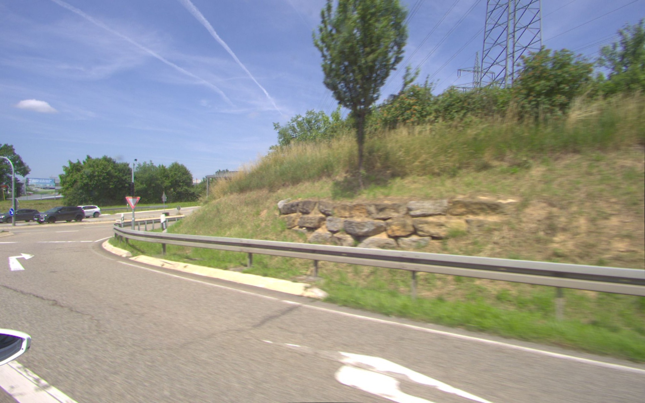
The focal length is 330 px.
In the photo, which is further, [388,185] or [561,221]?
[388,185]

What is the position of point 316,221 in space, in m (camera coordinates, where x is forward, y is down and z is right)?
(9.50, 0.37, -0.19)

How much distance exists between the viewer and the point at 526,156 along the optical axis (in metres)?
8.20

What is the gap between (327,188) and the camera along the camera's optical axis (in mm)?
11420

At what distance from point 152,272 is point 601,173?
10541 mm

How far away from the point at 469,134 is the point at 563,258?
492 cm

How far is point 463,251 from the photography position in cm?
694

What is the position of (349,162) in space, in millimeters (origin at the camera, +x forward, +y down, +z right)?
(12072, -1588, 977)

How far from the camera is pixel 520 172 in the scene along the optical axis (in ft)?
26.6

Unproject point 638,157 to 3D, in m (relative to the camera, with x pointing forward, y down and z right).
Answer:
(7.20, -1.05, 6.88)

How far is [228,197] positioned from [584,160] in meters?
14.5

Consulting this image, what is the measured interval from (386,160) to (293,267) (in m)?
4.84

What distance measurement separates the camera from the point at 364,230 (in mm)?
8136

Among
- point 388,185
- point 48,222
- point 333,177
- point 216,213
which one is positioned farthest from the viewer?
point 48,222

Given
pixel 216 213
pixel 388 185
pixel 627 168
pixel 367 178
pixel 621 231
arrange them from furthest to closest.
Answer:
pixel 216 213 → pixel 367 178 → pixel 388 185 → pixel 627 168 → pixel 621 231

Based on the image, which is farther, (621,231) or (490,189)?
(490,189)

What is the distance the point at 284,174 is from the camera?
47.8ft

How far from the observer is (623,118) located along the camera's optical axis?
788cm

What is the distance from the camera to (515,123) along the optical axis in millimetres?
9019

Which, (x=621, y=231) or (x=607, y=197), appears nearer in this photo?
(x=621, y=231)

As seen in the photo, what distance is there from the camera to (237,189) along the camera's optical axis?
16.5 meters

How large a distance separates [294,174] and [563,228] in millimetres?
9446

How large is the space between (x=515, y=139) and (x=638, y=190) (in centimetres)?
302
